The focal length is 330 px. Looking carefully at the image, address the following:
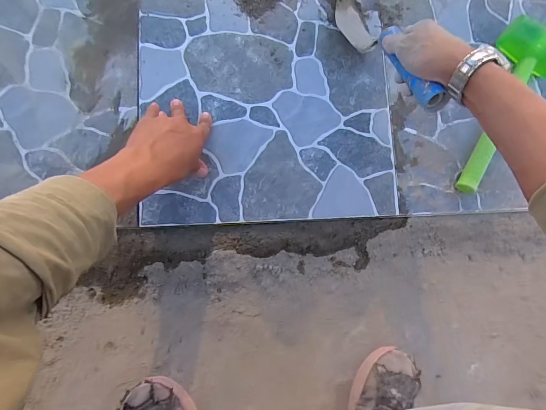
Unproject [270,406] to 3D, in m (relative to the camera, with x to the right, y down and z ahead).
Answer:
(-0.002, 0.309, 0.502)

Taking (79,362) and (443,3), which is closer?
(79,362)

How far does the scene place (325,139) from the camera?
1.741 ft

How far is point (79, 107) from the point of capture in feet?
1.683

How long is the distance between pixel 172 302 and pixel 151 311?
0.035m

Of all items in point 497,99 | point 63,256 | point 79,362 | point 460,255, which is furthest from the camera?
point 460,255

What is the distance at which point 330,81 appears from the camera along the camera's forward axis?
544mm

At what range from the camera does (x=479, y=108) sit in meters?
0.328

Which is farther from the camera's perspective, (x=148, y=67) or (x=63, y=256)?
(x=148, y=67)

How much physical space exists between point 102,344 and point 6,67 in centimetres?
43.1

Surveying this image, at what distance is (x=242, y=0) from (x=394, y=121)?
32.3cm

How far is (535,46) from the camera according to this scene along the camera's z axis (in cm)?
51.5

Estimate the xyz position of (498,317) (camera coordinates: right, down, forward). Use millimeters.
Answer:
(393, 194, 536)

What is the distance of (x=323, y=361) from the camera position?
510 millimetres

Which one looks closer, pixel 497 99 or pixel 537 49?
pixel 497 99

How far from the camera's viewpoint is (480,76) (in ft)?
1.052

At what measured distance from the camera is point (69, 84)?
517mm

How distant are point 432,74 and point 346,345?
0.412 metres

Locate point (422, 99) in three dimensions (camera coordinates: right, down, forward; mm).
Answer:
(185, -129, 390)

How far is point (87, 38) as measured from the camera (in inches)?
20.75

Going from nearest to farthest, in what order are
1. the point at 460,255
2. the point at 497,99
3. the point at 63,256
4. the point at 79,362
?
1. the point at 63,256
2. the point at 497,99
3. the point at 79,362
4. the point at 460,255

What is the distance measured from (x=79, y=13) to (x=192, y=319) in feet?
1.647

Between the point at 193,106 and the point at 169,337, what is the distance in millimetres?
357
